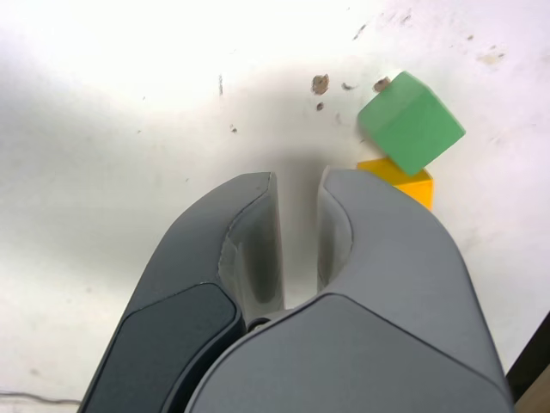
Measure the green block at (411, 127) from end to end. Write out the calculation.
Physical size ~ 5.3 cm
Edge pixels: (380, 93), (438, 155)
Apparent size = sqrt((438 - 380)**2 + (155 - 93)**2) = 85 px
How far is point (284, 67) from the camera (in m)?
0.210
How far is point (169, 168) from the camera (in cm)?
24.9
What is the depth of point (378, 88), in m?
0.217
